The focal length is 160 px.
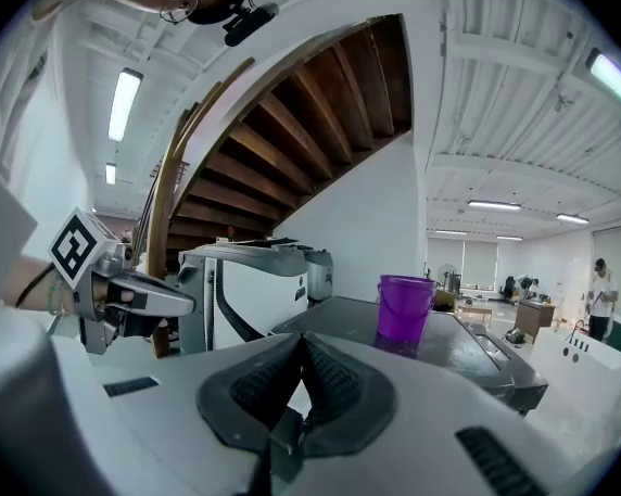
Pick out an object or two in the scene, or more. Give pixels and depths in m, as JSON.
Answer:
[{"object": "bucket", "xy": [407, 307], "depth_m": 0.388}]

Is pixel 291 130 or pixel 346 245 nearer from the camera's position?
pixel 291 130

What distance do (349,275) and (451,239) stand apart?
537.3 cm

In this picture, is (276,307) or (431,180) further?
(431,180)

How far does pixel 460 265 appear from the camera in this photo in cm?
452.2

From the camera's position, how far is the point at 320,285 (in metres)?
1.40

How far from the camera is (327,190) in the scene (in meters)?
1.89

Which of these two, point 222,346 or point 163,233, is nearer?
point 222,346

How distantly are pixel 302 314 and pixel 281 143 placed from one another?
51.67 inches

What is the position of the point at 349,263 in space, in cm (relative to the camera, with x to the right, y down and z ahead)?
(43.0, 16.8, 179.4)

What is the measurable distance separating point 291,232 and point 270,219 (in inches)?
12.75

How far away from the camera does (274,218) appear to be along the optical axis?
204.1 centimetres

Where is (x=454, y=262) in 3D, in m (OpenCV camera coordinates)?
(4.988, 0.453, 4.626)

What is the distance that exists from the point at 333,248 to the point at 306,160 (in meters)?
0.98

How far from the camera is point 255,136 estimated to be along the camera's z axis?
3.513ft

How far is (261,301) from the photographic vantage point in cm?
64.4

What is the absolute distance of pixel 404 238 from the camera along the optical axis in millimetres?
1568

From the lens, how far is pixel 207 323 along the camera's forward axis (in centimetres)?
65.0
